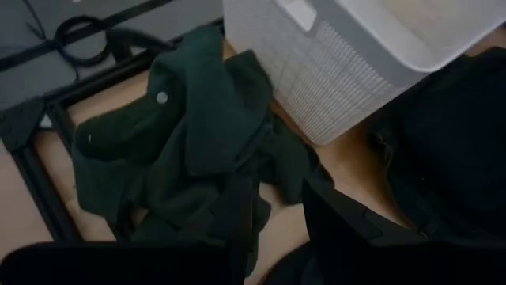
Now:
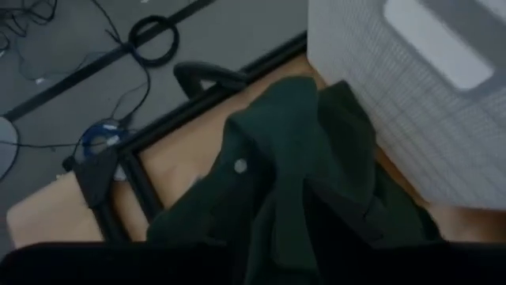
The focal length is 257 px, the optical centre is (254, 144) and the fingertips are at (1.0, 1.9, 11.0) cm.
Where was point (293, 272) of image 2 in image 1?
[203, 180]
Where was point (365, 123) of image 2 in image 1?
[265, 79]
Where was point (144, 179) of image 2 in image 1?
[71, 129]
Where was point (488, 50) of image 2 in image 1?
out of view
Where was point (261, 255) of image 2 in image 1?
[177, 164]
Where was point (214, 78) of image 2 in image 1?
[144, 45]
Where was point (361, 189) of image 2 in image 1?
[254, 113]
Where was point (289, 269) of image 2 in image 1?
[200, 176]
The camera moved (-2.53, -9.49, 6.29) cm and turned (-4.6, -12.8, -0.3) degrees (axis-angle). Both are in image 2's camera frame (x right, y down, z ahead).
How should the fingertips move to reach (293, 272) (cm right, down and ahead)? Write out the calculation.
In image 1: (203, 180)
Lens distortion: small
Corrected for the turn = (203, 180) rotated by (4.6, 12.8, 0.3) degrees = (261, 158)
Disparity in y = 158 - 272 = -114 px
Pixels from centre = 158 - 144 = 14 px
Depth = (focal length * move down - pixels from centre * move ahead) / disparity = (257 * (-9.49) - 14 * 6.29) / (-114) = (-2438.93 - 88.06) / (-114) = -2526.99 / (-114) = 22.2 cm
Right of the camera = (x - centre x) * depth / focal length = (293 - 254) * 22.2 / 257 = 3.4 cm
Down from the camera = (y - centre y) * depth / focal length = (272 - 144) * 22.2 / 257 = 11.1 cm
From the fingertips = (right, down, depth) - fingertips = (3.4, 11.1, 22.2) - (1.0, 1.9, 11.0) = (2.4, 9.2, 11.2) cm
Between the fingers? no
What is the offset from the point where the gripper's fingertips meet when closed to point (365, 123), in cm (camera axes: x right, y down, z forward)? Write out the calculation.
In image 1: (265, 79)
Lens distortion: small
Corrected for the turn = (265, 79) rotated by (4.6, 12.8, 0.3) degrees = (326, 54)
Disparity in y = 54 - 123 = -69 px
Pixels from centre = 54 - 144 = -90 px
Depth = (focal length * move down - pixels from centre * move ahead) / disparity = (257 * (-9.49) - (-90) * 6.29) / (-69) = (-2438.93 - (-566.1)) / (-69) = -1872.83 / (-69) = 27.1 cm
Right of the camera = (x - centre x) * depth / focal length = (365 - 254) * 27.1 / 257 = 11.7 cm
Down from the camera = (y - centre y) * depth / focal length = (123 - 144) * 27.1 / 257 = -2.2 cm
From the fingertips = (right, down, depth) - fingertips = (11.7, -2.2, 27.1) - (1.0, 1.9, 11.0) = (10.7, -4.1, 16.1) cm
Between the fingers? no
